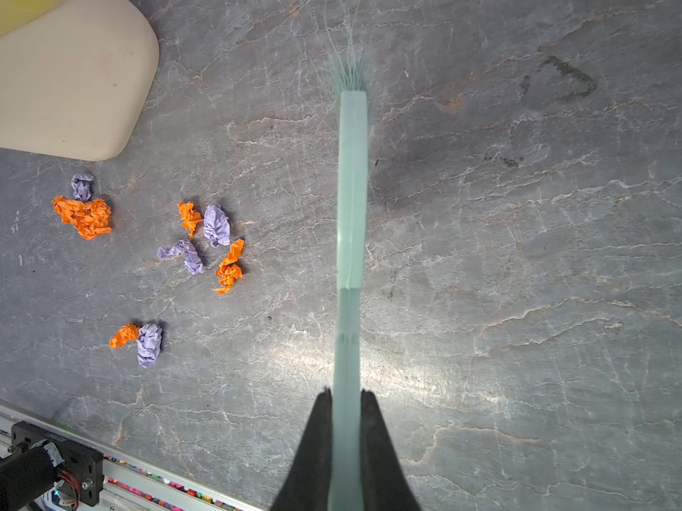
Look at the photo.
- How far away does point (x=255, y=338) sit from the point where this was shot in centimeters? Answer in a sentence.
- From the lens, point (x=255, y=338) is about 31.8 centimeters away.
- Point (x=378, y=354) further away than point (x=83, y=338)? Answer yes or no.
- no
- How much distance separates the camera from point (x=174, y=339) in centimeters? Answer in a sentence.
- From the viewpoint of this photo, point (x=174, y=339) is 35.9 centimeters away.
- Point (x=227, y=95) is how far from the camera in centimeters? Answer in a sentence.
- In camera coordinates, point (x=227, y=95) has a depth of 30.9 centimeters.
